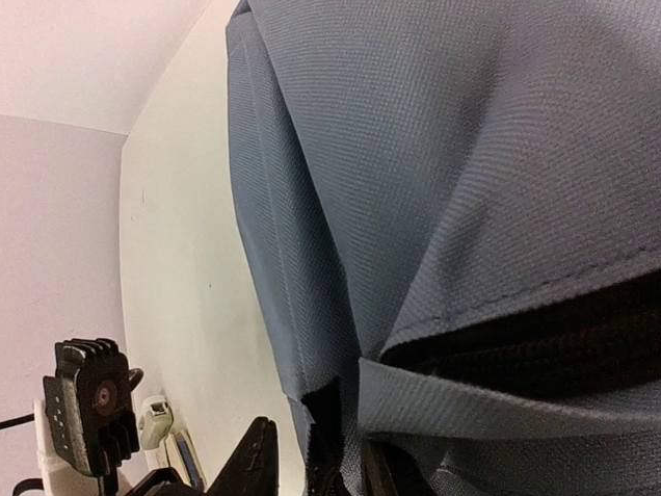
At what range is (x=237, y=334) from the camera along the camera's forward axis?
0.273 metres

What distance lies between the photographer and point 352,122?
10.2cm

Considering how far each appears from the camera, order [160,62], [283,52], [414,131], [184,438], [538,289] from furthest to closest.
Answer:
[160,62], [184,438], [283,52], [414,131], [538,289]

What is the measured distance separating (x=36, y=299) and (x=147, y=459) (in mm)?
321

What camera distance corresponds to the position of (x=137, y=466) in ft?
1.518

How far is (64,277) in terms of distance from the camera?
0.497 metres

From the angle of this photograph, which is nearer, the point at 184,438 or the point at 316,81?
the point at 316,81

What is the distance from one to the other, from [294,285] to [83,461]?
10.7 cm

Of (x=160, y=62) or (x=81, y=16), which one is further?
(x=160, y=62)

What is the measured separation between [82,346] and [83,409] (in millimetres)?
24

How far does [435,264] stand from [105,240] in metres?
0.664

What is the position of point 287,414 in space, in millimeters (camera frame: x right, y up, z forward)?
(-29, -114, 226)

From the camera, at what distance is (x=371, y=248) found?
0.103 meters

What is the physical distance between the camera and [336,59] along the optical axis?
102 millimetres

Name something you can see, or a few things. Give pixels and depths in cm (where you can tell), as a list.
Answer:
- white desk (185, 259): 34.9 cm
- student bag (466, 155)

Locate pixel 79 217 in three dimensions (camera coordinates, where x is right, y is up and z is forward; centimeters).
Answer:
(-46.2, 5.6, 54.7)

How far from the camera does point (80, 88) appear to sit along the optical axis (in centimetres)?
49.6

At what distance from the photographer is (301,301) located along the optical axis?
0.114 meters
